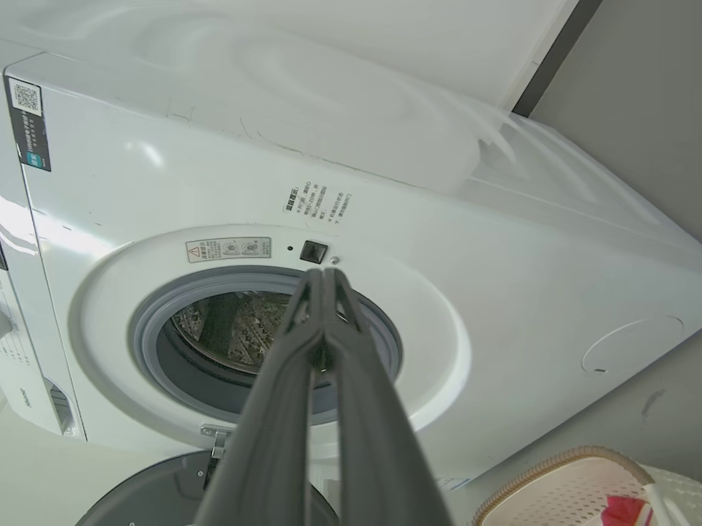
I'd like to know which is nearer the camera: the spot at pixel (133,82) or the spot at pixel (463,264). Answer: spot at pixel (133,82)
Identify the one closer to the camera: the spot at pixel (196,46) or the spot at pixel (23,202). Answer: spot at pixel (23,202)
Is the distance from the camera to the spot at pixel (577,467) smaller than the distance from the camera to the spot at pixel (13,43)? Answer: No
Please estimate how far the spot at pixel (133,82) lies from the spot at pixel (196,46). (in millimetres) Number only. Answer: 162
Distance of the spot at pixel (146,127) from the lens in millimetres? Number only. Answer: 238
